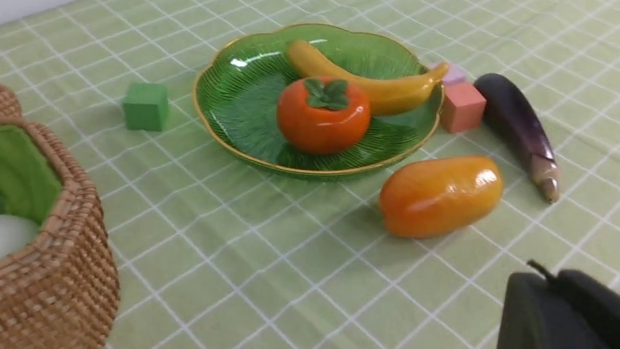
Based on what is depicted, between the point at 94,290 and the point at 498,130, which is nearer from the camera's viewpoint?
the point at 94,290

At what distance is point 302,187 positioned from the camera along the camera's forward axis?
531 mm

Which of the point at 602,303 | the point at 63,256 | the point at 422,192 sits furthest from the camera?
the point at 422,192

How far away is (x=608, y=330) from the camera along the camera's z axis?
94 millimetres

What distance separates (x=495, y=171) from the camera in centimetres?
49.3

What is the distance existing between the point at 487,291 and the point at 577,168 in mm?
176

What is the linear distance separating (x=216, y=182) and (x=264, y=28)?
258 mm

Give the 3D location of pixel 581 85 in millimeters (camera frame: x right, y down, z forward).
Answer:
(289, -96, 654)

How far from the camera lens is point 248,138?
56.8cm

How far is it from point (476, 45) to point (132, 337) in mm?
495

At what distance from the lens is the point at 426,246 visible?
486 millimetres

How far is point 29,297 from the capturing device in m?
0.331

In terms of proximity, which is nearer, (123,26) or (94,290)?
(94,290)

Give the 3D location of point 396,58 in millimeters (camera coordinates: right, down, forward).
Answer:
(88, -119, 623)

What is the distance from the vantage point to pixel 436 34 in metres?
0.719

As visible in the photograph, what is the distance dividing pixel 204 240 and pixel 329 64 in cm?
22.0

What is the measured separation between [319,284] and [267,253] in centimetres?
4.9

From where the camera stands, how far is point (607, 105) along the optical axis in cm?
63.0

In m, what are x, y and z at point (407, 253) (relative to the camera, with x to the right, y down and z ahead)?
(0.077, 0.062, 0.481)

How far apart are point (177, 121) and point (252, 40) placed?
0.390ft

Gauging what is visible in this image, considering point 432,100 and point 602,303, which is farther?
point 432,100

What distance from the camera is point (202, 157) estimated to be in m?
0.554

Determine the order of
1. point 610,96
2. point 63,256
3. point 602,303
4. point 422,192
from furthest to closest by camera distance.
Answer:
1. point 610,96
2. point 422,192
3. point 63,256
4. point 602,303
